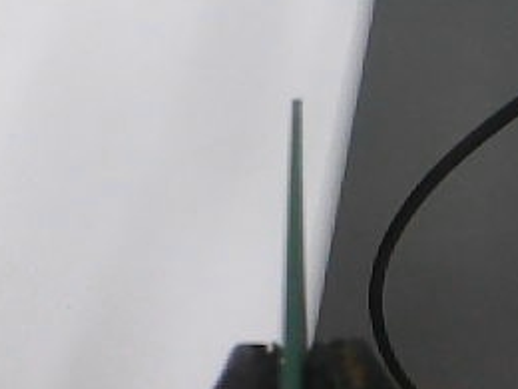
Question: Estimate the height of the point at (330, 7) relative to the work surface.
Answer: 0.0cm

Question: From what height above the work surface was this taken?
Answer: 30.5cm

